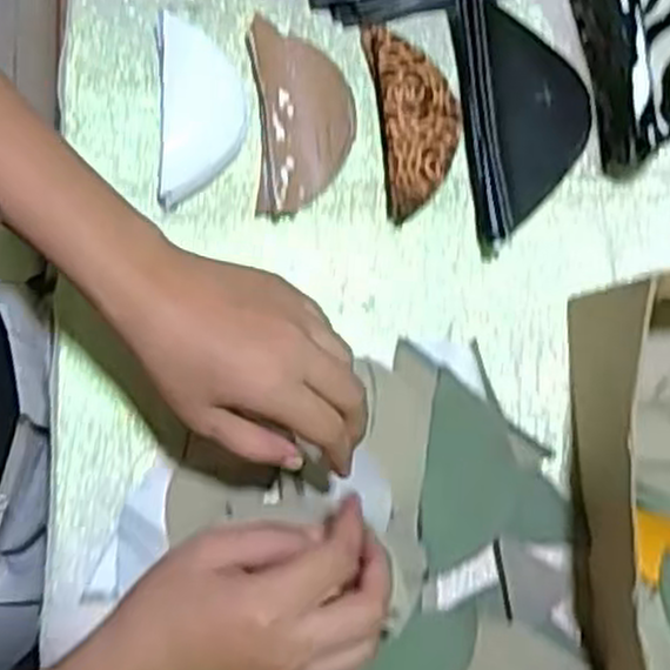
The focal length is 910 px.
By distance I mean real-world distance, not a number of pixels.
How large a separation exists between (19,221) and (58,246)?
0.02 meters

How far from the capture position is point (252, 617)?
38.9cm

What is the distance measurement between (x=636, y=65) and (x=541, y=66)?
0.06 m

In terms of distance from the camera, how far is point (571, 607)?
1.783 feet

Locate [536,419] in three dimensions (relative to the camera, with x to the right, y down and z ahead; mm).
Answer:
(115, 45, 551)

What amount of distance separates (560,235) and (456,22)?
146mm

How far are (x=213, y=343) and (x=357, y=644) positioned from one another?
0.14 m

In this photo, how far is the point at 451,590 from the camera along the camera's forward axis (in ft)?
1.76

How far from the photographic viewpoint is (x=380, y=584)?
16.50 inches

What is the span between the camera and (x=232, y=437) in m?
0.42

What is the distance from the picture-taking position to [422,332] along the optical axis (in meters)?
0.54

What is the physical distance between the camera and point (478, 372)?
54.1 centimetres

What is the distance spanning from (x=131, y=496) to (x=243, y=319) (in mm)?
165

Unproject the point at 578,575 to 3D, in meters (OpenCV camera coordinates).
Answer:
(0.134, 0.129, 0.546)

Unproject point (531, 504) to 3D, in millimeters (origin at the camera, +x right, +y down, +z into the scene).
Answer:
(109, 91, 542)

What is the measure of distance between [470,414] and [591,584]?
4.20 inches

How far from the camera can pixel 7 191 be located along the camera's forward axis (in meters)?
0.38

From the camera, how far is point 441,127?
1.761ft
